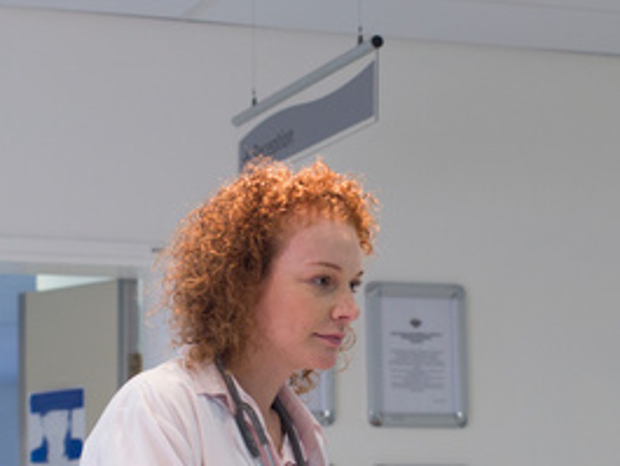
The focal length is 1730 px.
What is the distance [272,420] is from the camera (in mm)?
2063

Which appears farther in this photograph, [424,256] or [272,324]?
[424,256]

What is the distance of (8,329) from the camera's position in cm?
1058

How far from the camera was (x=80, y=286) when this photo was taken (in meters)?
5.28

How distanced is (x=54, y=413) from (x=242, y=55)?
126cm

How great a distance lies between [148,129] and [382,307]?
86 cm

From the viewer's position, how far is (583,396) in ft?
17.4

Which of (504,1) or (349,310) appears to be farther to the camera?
(504,1)

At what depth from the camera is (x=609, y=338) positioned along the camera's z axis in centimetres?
538

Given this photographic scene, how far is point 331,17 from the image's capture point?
16.6ft

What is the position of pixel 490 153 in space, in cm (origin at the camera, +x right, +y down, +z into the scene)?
(56, -25, 534)

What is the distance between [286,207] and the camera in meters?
2.10

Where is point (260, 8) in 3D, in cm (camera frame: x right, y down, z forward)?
(-14, -64, 497)

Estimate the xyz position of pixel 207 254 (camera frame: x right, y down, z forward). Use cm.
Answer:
(-13, 3, 211)

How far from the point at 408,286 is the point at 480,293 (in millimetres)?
254

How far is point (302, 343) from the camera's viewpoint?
2.04 m

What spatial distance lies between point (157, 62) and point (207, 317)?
3076 mm

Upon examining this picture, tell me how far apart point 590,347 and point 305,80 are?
1452 millimetres

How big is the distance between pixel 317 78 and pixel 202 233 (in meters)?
2.28

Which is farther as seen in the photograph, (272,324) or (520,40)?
(520,40)

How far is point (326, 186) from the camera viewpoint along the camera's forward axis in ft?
6.95
